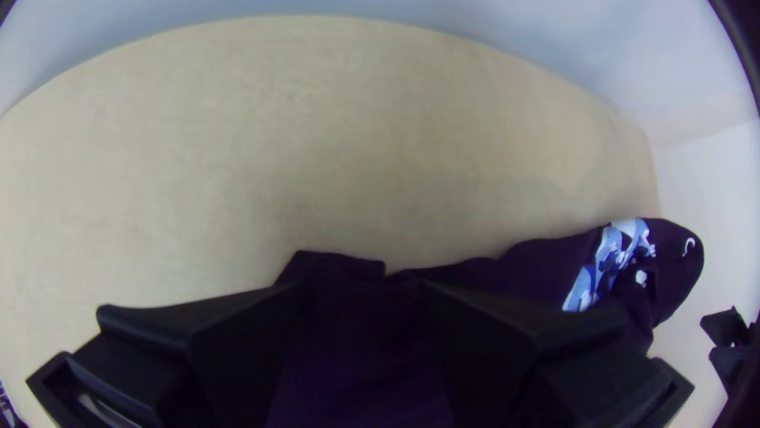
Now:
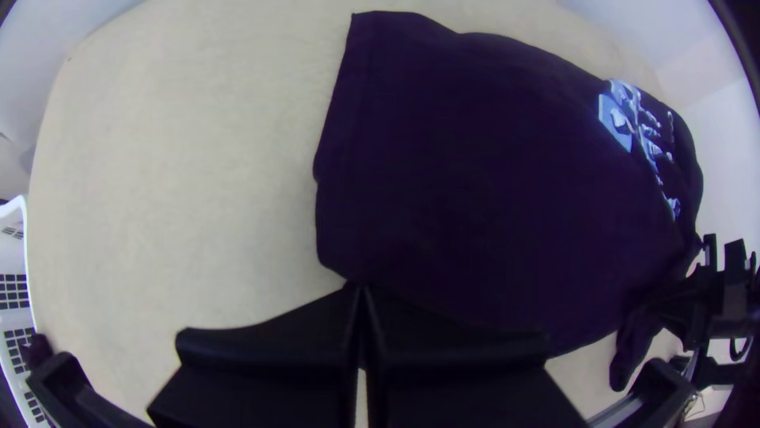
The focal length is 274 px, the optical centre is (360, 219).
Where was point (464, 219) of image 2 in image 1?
out of view
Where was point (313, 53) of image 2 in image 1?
[162, 265]
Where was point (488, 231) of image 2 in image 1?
out of view
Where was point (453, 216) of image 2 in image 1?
out of view
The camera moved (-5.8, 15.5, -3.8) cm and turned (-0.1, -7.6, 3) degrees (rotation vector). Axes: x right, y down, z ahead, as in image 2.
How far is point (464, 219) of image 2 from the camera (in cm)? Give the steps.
Same point in image 1: out of view, so can't triangulate
Depth by eye ≈ 17.5 cm
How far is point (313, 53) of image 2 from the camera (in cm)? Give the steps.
Same point in image 1: (162, 265)
Lens distortion: too large to triangulate
Depth by eye ≈ 17.6 cm
